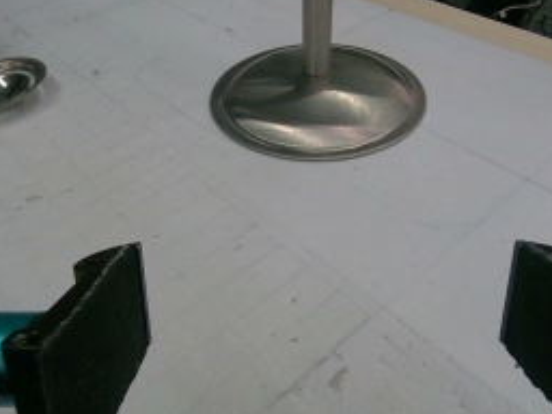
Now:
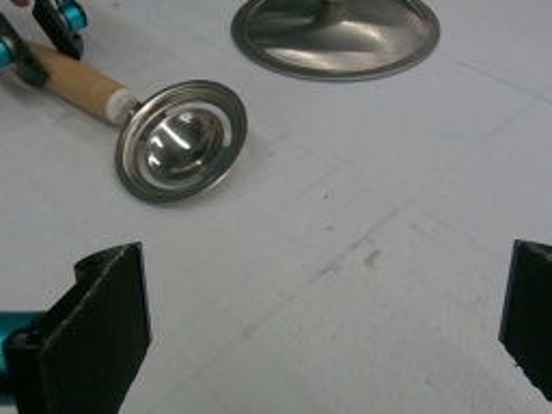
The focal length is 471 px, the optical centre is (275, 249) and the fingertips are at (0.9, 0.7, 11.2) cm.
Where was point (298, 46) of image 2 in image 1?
[278, 119]
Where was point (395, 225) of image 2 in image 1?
[366, 336]
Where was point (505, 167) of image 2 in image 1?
[489, 264]
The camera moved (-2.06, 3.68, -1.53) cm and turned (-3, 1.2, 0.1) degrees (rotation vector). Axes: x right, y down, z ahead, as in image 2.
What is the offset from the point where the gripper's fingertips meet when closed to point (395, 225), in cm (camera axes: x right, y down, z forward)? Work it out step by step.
In image 1: (366, 336)
Lens distortion: small
With the camera's turn undone = (366, 336) rotated by (3, -1.2, -0.1) degrees = (355, 310)
Shift in y = 310 - 225 = 85 px
Pixels from centre = 310 - 249 = 61 px
Depth = (focal length · move down - pixels from centre · move ahead) / shift = (471 · 3.68 - 61 · (-1.53)) / 85 = (1733.28 - (-93.33)) / 85 = 1826.61 / 85 = 21.5 cm
Right of the camera = (x - centre x) · depth / focal length = (395 - 275) · 21.5 / 471 = 5.5 cm
Down from the camera = (y - centre y) · depth / focal length = (225 - 249) · 21.5 / 471 = -1.1 cm
From the fingertips = (right, down, depth) - fingertips = (5.5, -1.1, 21.5) - (0.9, 0.7, 11.2) = (4.6, -1.8, 10.3) cm
Would closing now pinch that exact spot? no
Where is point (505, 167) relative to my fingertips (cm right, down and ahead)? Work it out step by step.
In image 1: (489, 264)
Lens distortion: small
With the camera's turn undone = (489, 264) rotated by (3, -1.2, -0.1) degrees = (477, 239)
Shift in y = 239 - 167 = 72 px
Pixels from centre = 239 - 249 = -10 px
Depth = (focal length · move down - pixels from centre · move ahead) / shift = (471 · 3.68 - (-10) · (-1.53)) / 72 = (1733.28 - 15.3) / 72 = 1717.98 / 72 = 23.9 cm
Right of the camera = (x - centre x) · depth / focal length = (505 - 275) · 23.9 / 471 = 11.7 cm
Down from the camera = (y - centre y) · depth / focal length = (167 - 249) · 23.9 / 471 = -4.2 cm
From the fingertips = (right, down, depth) - fingertips = (11.7, -4.2, 23.9) - (0.9, 0.7, 11.2) = (10.8, -4.9, 12.7) cm
Would closing now pinch that exact spot? no
